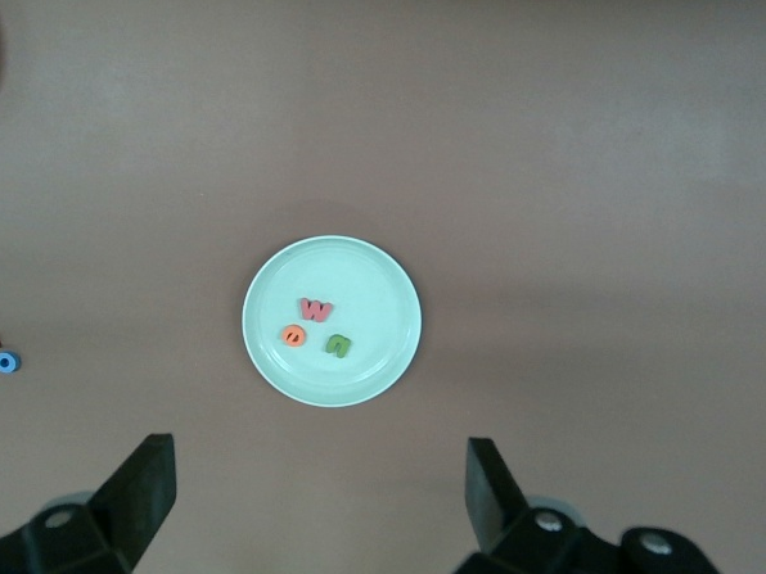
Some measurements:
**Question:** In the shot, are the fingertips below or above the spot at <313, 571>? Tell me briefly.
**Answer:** In the shot, the fingertips are above the spot at <313, 571>.

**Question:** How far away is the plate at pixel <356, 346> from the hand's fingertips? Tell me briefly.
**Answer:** 41.9 centimetres away.

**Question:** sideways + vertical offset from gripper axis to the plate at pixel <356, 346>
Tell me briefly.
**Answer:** You'd move 1.3 centimetres right and 8.0 centimetres down.

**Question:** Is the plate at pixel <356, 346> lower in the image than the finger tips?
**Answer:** No.

